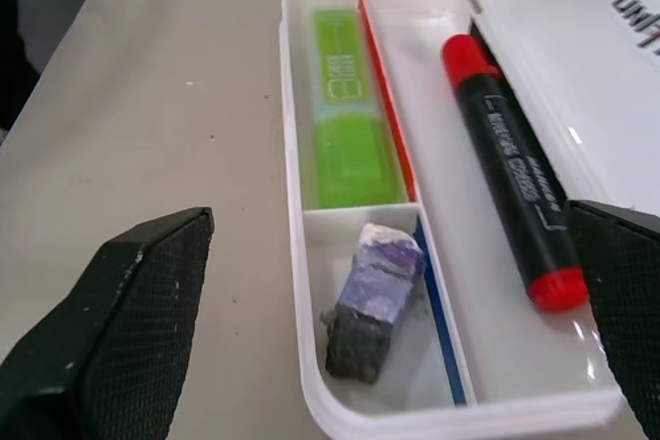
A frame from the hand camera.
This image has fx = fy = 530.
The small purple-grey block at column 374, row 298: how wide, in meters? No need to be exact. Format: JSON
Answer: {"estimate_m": 0.02}
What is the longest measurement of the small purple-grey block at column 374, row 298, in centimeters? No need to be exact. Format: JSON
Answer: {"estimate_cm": 4}
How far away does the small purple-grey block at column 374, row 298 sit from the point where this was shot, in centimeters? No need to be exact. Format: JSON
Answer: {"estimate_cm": 14}
